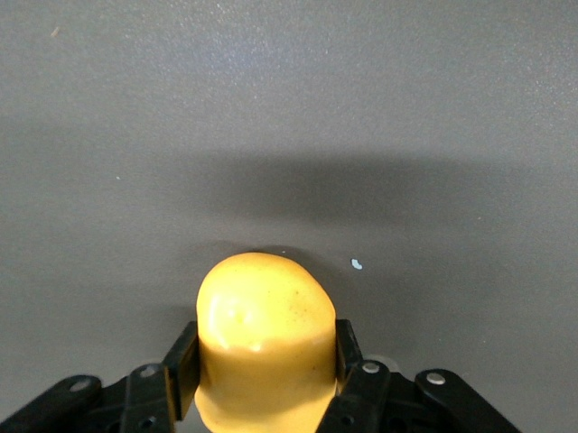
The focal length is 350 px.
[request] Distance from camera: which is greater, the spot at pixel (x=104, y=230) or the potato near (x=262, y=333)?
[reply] The spot at pixel (x=104, y=230), it's more distant.
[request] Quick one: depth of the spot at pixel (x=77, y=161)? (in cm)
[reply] It's roughly 15.7 centimeters from the lens.
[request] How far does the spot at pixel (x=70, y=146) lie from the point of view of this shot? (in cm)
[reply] 15.5 centimeters from the camera.
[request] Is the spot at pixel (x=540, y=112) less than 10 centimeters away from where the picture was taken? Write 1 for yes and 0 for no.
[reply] 0
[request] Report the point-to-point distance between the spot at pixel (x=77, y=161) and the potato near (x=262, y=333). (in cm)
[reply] It comes to 11.4 centimeters.
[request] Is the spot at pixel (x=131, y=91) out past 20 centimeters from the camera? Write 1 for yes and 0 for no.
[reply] 0
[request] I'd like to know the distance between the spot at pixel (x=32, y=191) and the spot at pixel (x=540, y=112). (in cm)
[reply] That's roughly 23.0 centimeters.
